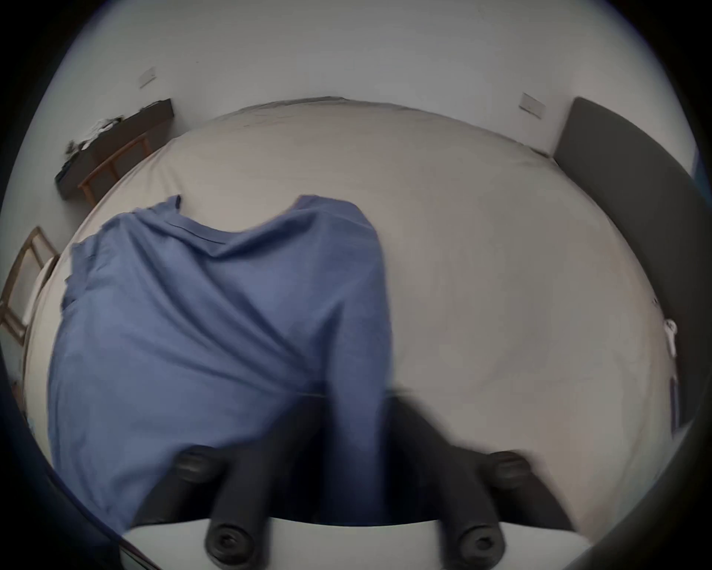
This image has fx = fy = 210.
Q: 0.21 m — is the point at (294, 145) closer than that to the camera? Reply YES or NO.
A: NO
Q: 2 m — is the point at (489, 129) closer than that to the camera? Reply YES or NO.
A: YES
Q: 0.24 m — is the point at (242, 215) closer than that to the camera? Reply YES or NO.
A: YES
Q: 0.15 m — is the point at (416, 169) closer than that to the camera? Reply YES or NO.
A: NO
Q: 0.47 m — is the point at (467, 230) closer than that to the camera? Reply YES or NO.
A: YES
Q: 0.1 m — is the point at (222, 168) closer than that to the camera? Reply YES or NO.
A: NO
